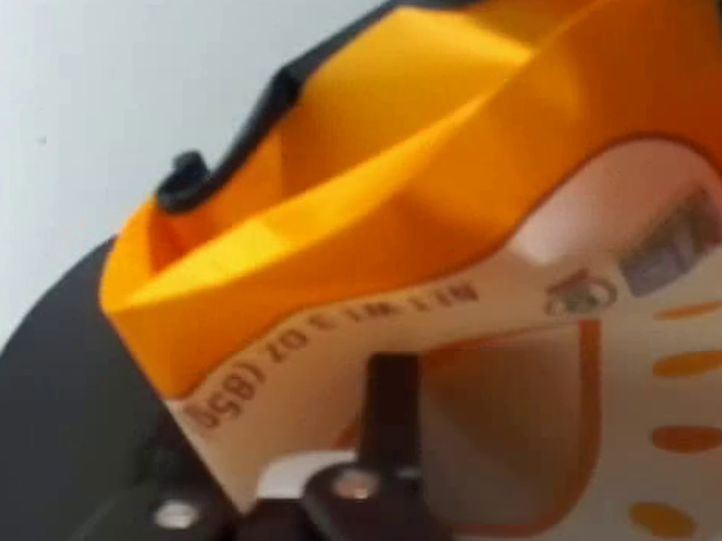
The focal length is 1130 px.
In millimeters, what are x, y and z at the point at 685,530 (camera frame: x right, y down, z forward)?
(47, 38, 162)

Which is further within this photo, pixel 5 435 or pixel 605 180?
pixel 5 435

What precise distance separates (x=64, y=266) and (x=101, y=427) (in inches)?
1.62

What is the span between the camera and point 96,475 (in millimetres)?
191

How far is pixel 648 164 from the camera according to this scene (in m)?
0.13

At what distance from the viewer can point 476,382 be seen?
15.1 cm

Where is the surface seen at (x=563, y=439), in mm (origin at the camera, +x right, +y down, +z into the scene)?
(28, 24, 156)

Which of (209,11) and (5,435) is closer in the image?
(5,435)

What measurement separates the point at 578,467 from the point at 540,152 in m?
0.05

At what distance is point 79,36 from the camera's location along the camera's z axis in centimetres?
22.3

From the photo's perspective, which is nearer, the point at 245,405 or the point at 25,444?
the point at 245,405

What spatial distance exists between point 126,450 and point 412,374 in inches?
2.52

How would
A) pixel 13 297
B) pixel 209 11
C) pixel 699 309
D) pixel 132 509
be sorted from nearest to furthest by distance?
pixel 132 509
pixel 699 309
pixel 13 297
pixel 209 11

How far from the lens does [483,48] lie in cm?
12.9

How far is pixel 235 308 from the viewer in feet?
0.46

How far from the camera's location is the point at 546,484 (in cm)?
16.1

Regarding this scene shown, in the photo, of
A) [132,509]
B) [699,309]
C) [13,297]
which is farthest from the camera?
[13,297]

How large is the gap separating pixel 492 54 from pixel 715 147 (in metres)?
0.03

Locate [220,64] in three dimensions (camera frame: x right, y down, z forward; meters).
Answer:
(-0.031, -0.046, 0.253)

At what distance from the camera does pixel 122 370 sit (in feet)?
0.66

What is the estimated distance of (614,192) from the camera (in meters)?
0.13

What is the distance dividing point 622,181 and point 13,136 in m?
0.13

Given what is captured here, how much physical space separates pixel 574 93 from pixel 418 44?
21 millimetres
